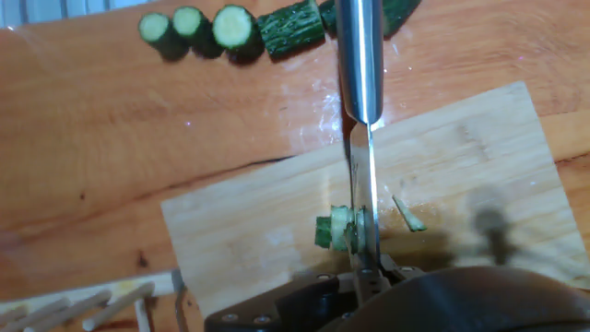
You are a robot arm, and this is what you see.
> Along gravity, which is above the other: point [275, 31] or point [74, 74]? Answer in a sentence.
Point [275, 31] is higher.
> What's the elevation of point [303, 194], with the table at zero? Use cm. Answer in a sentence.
Its height is 1.6 cm.
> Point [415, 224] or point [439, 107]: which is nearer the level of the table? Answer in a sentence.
Point [439, 107] is lower.
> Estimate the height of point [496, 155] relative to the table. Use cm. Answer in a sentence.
Its height is 1.6 cm.
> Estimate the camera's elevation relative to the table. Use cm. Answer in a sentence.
The camera is at 37.9 cm.
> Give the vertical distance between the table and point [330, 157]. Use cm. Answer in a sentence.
It's 1.6 cm up.
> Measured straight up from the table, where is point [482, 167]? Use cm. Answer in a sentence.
Its height is 1.6 cm.
